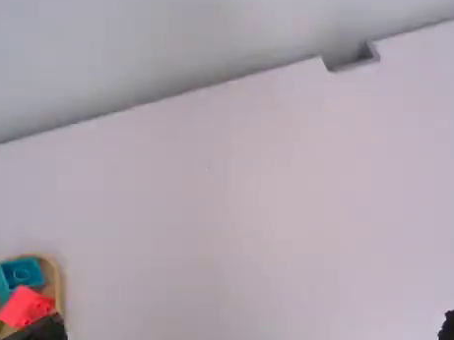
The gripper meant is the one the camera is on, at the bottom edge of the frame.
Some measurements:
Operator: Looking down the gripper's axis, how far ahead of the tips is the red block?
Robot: 183 mm or so.
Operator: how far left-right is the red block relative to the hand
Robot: About 197 mm to the left, I think.
